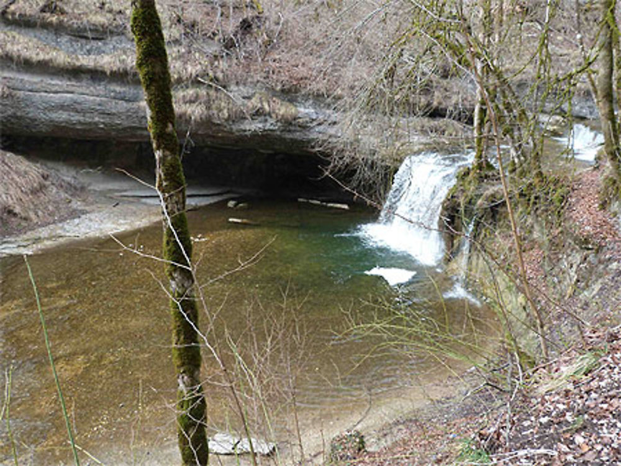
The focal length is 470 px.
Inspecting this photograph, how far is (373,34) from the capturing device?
648 cm

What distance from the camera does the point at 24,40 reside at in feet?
37.5

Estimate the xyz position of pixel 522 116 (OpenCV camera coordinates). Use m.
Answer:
(2.35, -1.29, 5.15)

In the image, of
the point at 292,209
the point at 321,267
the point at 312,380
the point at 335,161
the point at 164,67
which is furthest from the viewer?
the point at 292,209

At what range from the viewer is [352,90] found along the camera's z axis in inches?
321

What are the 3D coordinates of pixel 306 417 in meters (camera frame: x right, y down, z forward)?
(-0.04, 1.92, 4.82)

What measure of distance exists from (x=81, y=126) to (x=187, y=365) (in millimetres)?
11236

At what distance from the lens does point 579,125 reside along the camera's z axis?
469 inches

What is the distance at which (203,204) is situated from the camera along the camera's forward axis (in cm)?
1361

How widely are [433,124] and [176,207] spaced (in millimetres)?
7989

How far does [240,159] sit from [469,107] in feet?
26.3

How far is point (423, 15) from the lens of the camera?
176 inches

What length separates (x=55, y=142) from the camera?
13.6m

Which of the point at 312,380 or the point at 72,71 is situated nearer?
the point at 312,380

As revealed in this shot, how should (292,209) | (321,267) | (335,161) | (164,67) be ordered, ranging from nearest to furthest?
(164,67) → (335,161) → (321,267) → (292,209)

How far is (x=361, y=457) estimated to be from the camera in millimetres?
3869

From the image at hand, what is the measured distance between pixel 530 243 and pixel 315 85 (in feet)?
22.6

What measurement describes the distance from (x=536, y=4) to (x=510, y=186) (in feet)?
8.17

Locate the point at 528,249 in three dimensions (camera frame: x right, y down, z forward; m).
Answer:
(3.19, 0.24, 6.83)

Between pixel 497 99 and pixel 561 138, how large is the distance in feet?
18.8

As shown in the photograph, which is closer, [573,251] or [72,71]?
[573,251]

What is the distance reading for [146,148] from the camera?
14875 millimetres
